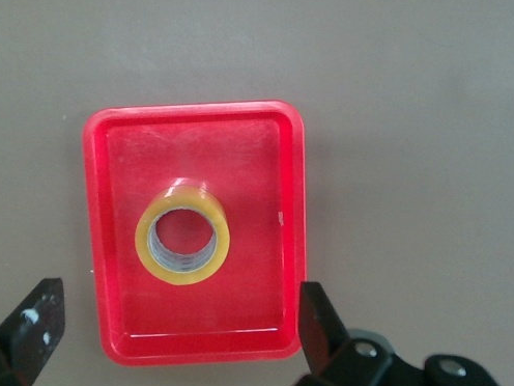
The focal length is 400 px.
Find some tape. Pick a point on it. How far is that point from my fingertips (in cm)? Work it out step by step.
Where the fingertips would meet: at (185, 291), depth ≈ 16.4 cm
Tape: at (175, 268), depth ≈ 49.1 cm
Ahead = object depth - fingertip depth = 49.1 - 16.4 = 32.7 cm
Right of the fingertips ≈ -3.4 cm
Down from the fingertips ≈ 9.1 cm
Straight-line distance = sqrt(ahead^2 + right^2 + down^2) = sqrt(32.7^2 + (-3.4)^2 + 9.1^2) = 34.1 cm
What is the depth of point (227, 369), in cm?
55.5
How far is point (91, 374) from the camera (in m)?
0.553
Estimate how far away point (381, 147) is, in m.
0.517
